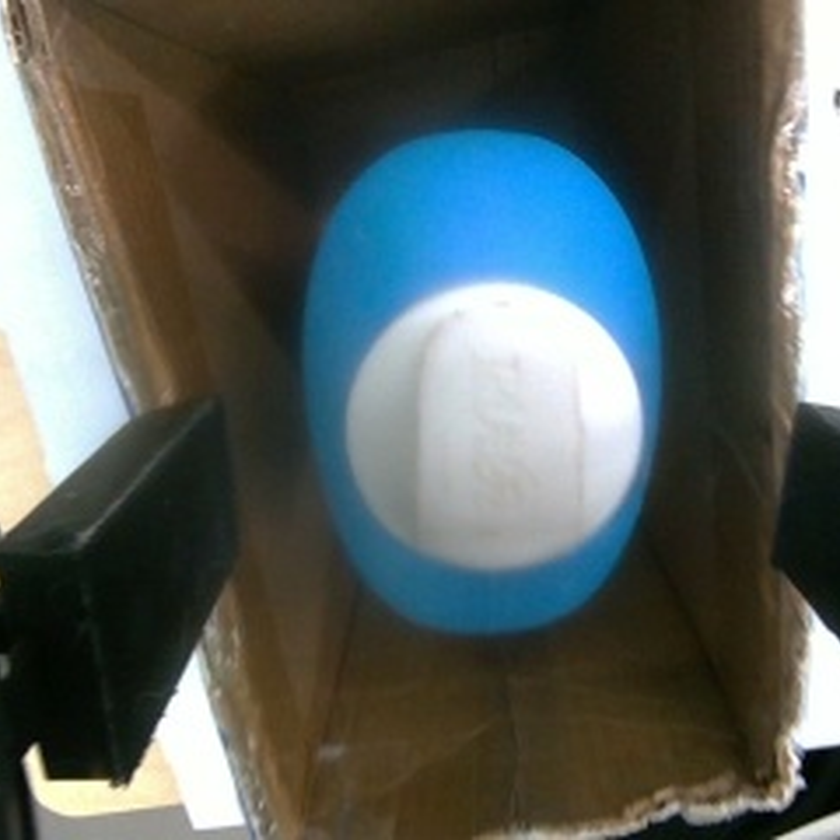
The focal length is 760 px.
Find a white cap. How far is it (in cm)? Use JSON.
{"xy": [495, 400], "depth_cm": 10.6}
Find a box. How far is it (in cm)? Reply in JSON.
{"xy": [596, 726], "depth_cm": 15.1}
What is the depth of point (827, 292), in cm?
26.6
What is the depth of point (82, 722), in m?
0.071
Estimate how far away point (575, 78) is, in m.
0.235
